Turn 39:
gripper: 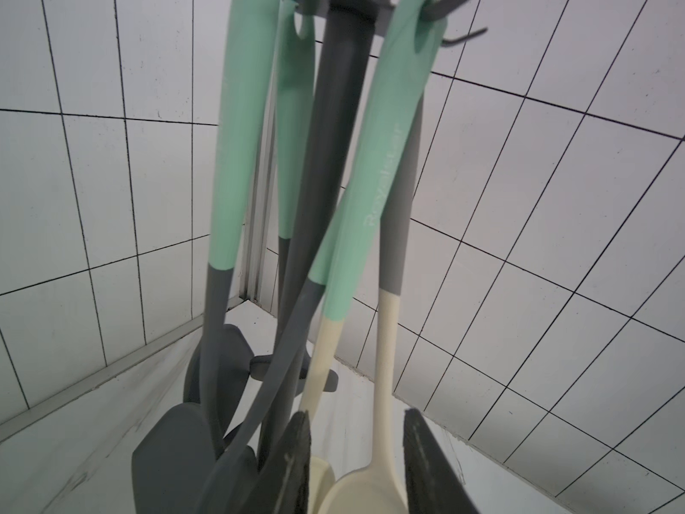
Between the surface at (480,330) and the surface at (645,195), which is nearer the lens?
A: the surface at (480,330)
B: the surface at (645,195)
B: the surface at (645,195)
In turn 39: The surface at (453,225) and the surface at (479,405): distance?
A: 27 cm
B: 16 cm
A: 27 cm
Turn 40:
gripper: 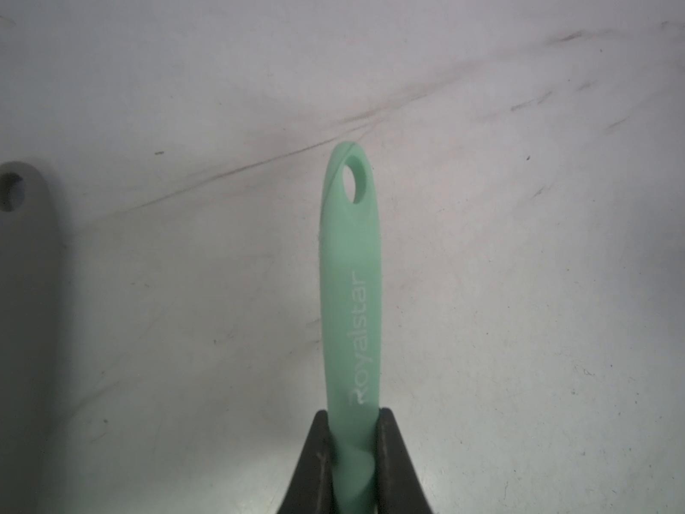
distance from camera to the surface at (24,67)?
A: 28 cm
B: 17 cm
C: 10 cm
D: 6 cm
C: 10 cm
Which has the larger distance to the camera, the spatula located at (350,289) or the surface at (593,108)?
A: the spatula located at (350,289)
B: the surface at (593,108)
B: the surface at (593,108)
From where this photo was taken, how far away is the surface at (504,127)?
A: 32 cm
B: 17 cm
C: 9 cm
B: 17 cm
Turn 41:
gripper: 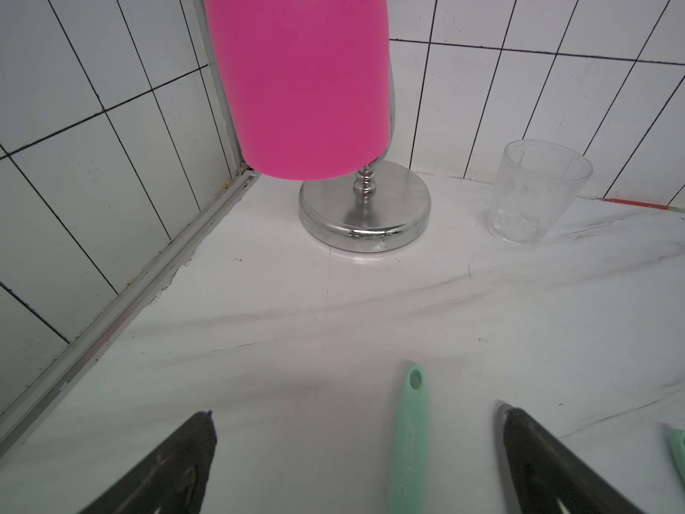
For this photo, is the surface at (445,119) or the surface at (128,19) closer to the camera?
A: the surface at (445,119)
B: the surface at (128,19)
B: the surface at (128,19)
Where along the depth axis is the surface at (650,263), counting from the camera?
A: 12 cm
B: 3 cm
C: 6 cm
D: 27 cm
D: 27 cm
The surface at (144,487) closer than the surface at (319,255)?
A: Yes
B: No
A: Yes
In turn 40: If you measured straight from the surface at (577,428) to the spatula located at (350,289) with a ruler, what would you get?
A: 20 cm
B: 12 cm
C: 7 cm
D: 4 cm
A: 20 cm
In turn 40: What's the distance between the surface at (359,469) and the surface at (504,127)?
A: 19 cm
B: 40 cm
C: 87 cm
A: 19 cm
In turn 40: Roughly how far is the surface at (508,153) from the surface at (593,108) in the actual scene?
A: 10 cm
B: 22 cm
A: 10 cm
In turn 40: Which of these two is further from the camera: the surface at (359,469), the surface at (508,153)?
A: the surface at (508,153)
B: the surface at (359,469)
A: the surface at (508,153)
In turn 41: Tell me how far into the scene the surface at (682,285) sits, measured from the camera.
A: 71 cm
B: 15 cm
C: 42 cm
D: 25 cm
D: 25 cm
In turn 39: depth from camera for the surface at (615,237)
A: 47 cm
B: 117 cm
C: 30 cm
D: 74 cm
C: 30 cm
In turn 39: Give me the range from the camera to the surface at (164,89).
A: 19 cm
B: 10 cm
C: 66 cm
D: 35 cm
D: 35 cm
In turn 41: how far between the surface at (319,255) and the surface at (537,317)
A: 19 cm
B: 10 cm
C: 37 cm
A: 19 cm
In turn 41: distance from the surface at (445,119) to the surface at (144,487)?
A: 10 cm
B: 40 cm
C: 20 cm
B: 40 cm
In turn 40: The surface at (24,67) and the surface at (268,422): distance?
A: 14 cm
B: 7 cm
A: 14 cm
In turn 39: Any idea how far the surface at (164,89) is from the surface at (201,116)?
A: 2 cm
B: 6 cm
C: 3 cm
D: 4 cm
B: 6 cm
